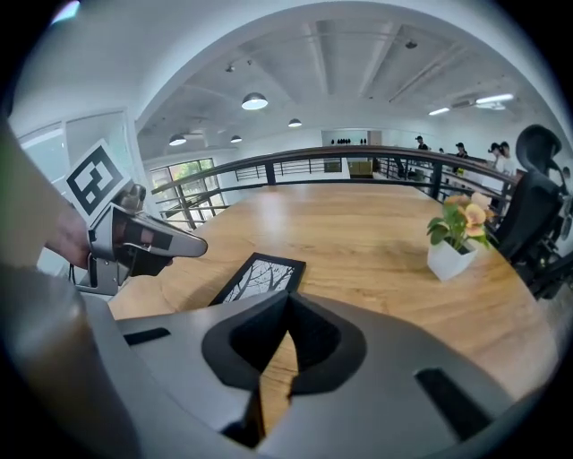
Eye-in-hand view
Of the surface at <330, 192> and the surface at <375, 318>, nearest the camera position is the surface at <375, 318>.
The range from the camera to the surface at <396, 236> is 27.9 cm.
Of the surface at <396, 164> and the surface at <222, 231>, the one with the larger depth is the surface at <396, 164>.
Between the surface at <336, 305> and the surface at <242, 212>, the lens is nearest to the surface at <336, 305>.
